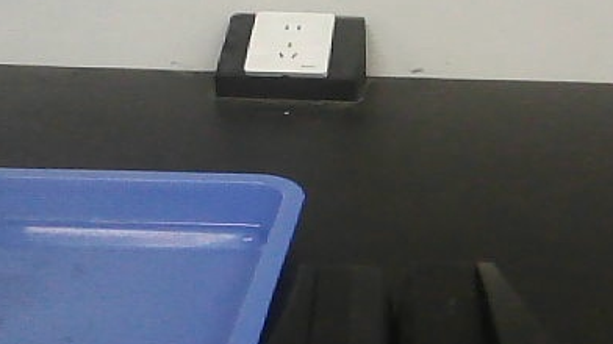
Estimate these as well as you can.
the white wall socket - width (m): 0.084
